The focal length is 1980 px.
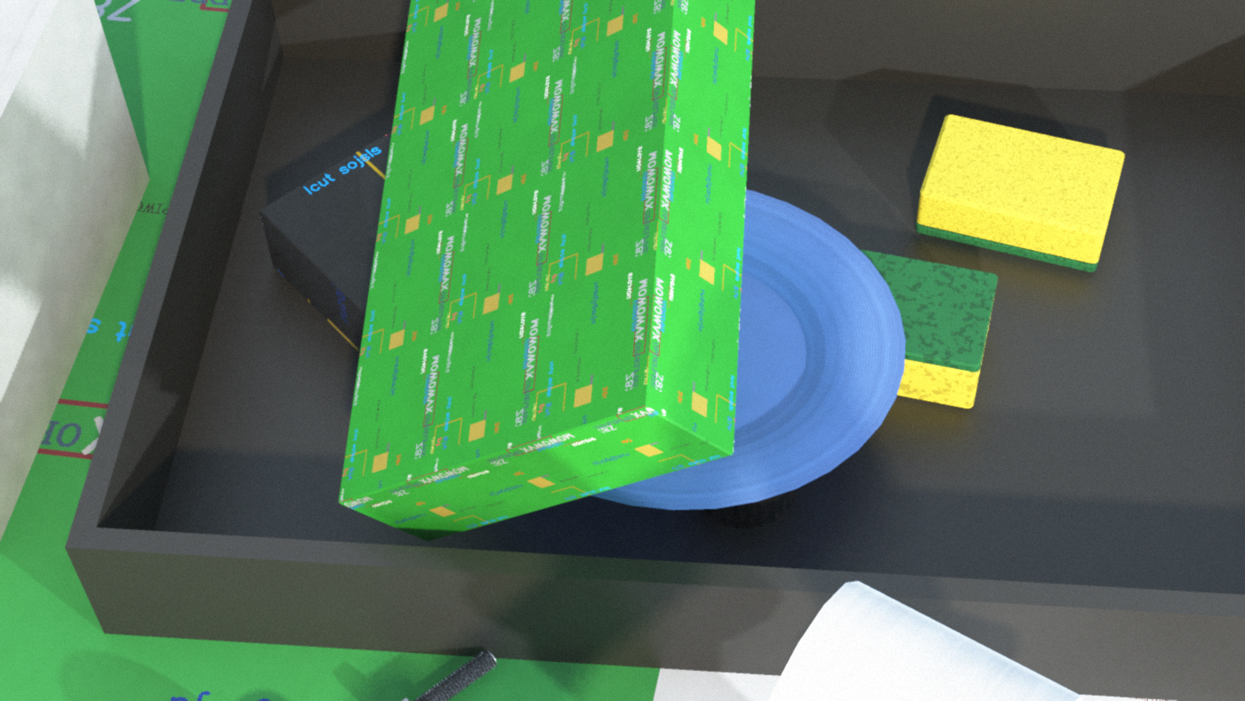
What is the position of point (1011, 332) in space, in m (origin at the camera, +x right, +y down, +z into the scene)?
(0.201, -0.009, 1.026)

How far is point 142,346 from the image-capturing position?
3.093ft

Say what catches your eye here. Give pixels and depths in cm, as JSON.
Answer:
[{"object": "bolt", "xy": [460, 678], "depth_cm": 90.0}]

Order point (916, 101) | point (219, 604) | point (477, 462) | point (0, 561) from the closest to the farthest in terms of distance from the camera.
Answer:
point (477, 462) → point (219, 604) → point (0, 561) → point (916, 101)

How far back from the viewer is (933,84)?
1.140m

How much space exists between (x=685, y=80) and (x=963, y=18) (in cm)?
31.6

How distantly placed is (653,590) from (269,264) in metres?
0.328

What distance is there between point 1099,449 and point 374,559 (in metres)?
0.365

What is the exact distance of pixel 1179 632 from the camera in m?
0.849

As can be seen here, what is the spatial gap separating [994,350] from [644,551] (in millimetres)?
216

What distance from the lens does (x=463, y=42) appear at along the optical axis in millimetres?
946

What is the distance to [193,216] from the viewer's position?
100.3cm

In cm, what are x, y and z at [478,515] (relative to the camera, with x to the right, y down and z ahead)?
(-6.3, 7.3, 87.2)

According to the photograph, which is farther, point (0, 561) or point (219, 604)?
point (0, 561)

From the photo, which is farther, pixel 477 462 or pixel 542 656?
pixel 542 656

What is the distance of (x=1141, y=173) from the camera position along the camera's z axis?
3.584ft

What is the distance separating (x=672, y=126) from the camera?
0.822m

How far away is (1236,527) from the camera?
3.112 ft
